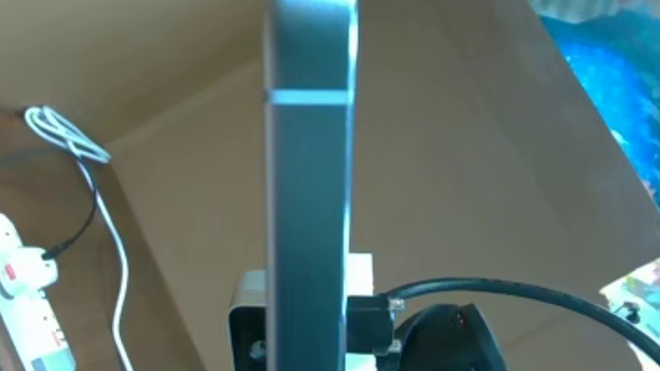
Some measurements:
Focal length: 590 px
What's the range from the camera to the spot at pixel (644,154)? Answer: 2285 millimetres
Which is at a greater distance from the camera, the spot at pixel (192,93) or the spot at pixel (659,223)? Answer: The spot at pixel (192,93)
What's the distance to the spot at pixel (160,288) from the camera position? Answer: 999 millimetres
